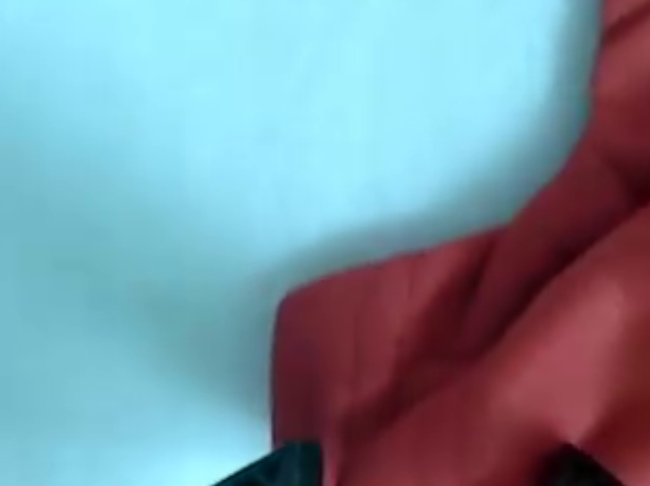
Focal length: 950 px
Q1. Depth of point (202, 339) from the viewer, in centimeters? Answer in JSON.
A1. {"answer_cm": 12.4}

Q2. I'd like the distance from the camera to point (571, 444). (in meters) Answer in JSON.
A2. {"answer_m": 0.122}

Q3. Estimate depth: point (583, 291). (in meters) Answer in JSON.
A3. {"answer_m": 0.120}

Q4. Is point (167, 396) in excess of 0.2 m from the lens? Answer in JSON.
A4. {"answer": false}

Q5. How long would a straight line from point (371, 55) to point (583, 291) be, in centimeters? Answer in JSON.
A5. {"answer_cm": 4.0}

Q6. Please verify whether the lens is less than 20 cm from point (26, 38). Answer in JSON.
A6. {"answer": true}

